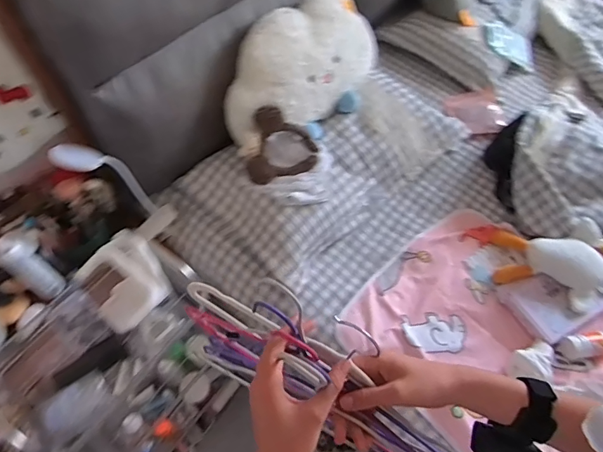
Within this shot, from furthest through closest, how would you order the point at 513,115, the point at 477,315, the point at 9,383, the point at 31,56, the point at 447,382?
the point at 513,115, the point at 477,315, the point at 31,56, the point at 9,383, the point at 447,382

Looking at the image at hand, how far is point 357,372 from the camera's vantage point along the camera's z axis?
0.441 m

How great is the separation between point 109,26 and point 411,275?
2.912 ft

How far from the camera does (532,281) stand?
3.605 ft

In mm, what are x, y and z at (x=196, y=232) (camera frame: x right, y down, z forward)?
(-283, 19, 1168)

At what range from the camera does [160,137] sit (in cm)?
106.6

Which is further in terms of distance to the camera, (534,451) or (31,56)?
(31,56)

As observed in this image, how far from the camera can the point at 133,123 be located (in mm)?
986

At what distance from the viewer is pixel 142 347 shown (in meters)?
0.724

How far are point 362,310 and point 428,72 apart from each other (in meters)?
0.909

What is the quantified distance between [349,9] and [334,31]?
140mm

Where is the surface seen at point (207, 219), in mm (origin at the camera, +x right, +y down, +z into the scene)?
(-254, -17, 1174)

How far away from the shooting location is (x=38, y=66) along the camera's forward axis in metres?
0.846

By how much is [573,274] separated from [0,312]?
139.5 centimetres

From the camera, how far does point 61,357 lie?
2.359ft

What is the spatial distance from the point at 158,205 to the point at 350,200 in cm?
52.7

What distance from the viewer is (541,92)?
1.490 m

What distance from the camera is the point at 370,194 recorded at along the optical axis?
1231 mm

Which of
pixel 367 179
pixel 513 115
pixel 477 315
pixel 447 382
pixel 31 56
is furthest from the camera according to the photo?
pixel 513 115

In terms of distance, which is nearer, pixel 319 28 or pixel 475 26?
pixel 319 28

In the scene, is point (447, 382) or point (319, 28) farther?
point (319, 28)

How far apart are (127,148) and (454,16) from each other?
1.202 m

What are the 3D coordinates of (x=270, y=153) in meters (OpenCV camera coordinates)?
(-0.080, -0.189, 1.123)
